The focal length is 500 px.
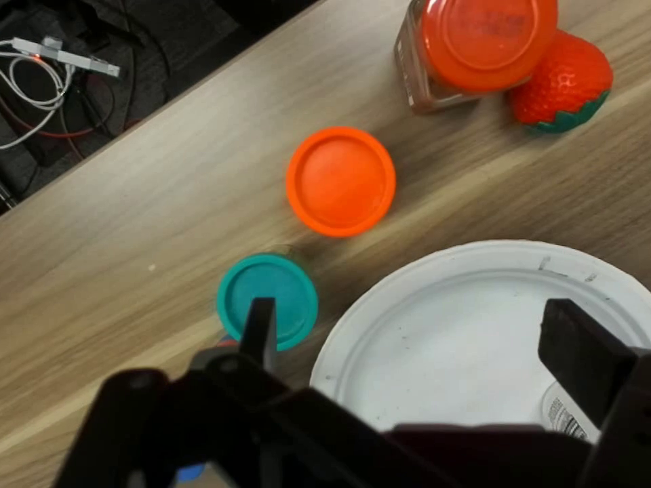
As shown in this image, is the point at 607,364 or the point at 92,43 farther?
the point at 92,43

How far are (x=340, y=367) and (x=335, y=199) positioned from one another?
0.106 meters

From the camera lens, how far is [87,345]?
317 mm

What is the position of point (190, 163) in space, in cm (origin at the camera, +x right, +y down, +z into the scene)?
(-7.8, -4.7, 28.8)

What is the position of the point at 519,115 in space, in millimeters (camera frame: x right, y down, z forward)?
(95, -63, 245)

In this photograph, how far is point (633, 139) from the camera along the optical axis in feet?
0.883

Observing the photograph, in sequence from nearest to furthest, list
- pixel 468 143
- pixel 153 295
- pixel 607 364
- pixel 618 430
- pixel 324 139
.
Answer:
pixel 618 430 < pixel 607 364 < pixel 324 139 < pixel 468 143 < pixel 153 295

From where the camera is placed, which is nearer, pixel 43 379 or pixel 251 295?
pixel 251 295

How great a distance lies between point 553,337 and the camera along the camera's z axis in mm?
153

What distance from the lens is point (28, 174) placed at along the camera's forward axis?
4.546ft

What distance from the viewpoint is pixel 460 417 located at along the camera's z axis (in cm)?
31.0

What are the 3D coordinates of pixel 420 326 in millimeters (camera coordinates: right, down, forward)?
(57, 49, 298)

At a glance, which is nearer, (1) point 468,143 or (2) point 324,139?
(2) point 324,139

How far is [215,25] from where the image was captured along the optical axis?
1270 millimetres

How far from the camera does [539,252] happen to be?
0.867ft

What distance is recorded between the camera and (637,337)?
279 millimetres

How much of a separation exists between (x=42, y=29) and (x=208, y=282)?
1.335 metres

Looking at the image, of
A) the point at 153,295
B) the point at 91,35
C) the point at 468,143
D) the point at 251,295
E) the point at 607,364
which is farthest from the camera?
the point at 91,35

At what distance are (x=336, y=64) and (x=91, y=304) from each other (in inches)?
8.22

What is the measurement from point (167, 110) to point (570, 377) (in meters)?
0.242

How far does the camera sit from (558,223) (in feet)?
0.923

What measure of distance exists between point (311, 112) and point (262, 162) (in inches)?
1.57

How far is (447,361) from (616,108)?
168mm
